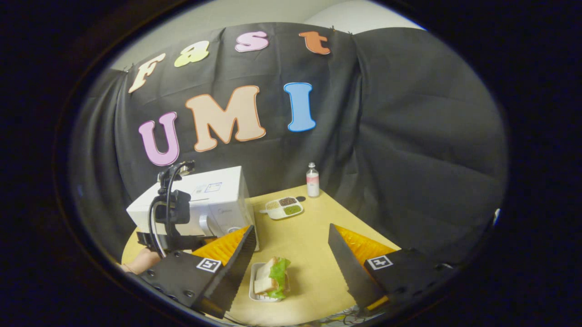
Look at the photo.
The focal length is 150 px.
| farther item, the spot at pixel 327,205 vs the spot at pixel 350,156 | The spot at pixel 350,156 |
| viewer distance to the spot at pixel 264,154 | 711 millimetres |
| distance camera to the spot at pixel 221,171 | 510 millimetres |
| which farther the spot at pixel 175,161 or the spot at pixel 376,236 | The spot at pixel 175,161 |
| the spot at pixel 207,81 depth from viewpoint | 495 millimetres |
